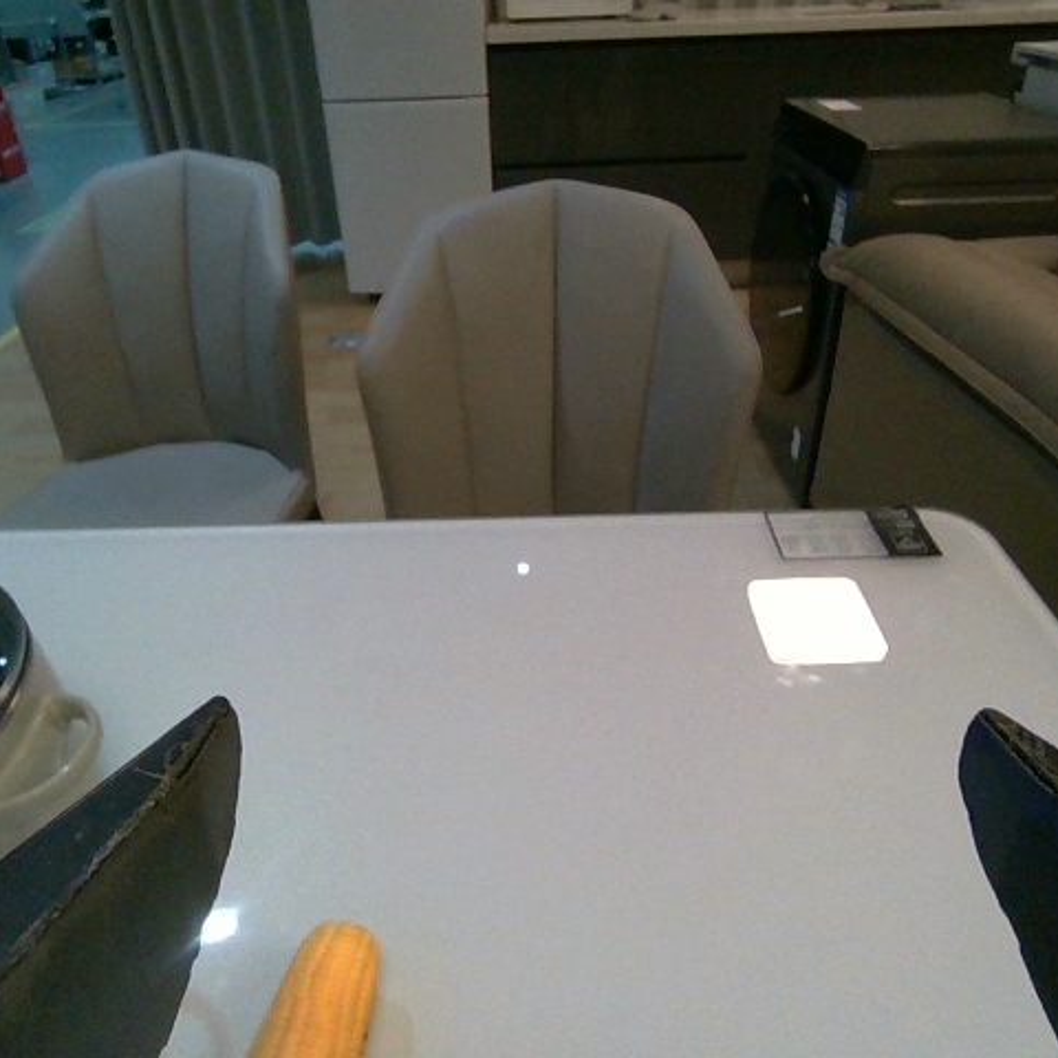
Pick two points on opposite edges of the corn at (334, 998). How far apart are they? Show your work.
Real size ≈ 4.1 cm
Edge pixels: (282, 985), (372, 1008)
Size in pixels = sqrt((372 - 282)^2 + (1008 - 985)^2) = 93 px
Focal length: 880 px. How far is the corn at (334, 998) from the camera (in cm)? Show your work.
Distance from the camera = focal length * real size / size in pixels = 880 * 4.1 / 93 = 38.8 cm
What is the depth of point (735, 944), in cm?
45.9
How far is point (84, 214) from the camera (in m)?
1.32
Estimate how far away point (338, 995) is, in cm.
38.3
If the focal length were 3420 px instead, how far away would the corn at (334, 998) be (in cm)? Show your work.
Distance from the camera = focal length * real size / size in pixels = 3420 * 4.1 / 93 = 150.8 cm
